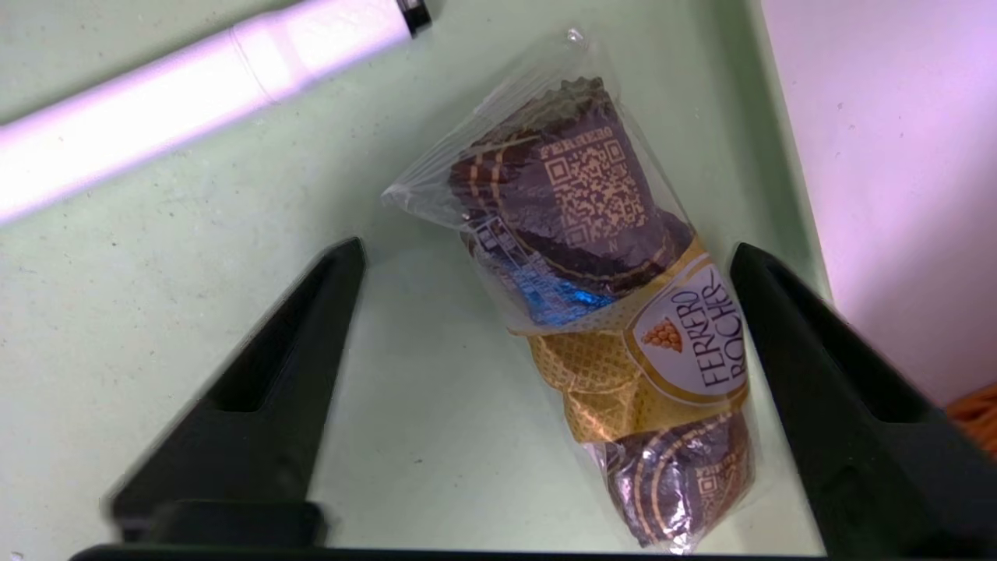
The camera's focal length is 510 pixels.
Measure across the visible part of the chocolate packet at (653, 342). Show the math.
Actual span: about 11.4 cm
Opposite edges: (478, 107), (753, 476)
Span in pixels = sqrt((753 - 478)^2 + (476 - 107)^2) = 460 px
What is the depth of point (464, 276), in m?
0.131
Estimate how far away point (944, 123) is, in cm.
13.5
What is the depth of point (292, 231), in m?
0.123
